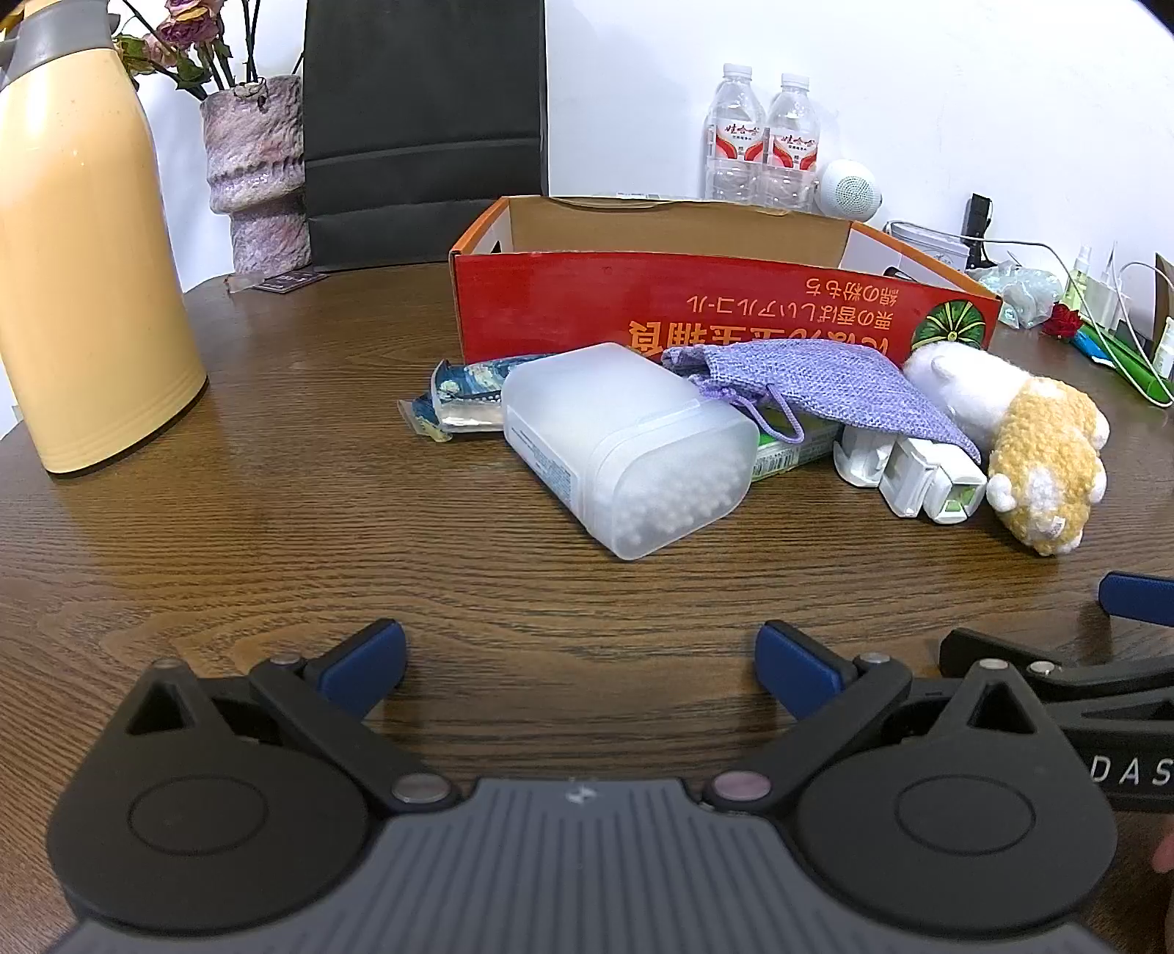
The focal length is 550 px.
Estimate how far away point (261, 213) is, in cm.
47.2
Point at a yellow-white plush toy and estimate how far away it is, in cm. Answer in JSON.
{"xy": [1028, 441], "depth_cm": 17.5}
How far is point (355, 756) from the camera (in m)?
0.064
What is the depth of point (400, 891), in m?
0.041
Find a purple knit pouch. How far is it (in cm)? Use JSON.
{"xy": [815, 390], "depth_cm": 19.6}
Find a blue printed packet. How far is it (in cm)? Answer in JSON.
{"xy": [463, 397], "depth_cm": 23.4}
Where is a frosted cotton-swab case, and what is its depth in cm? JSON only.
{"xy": [632, 448], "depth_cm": 16.6}
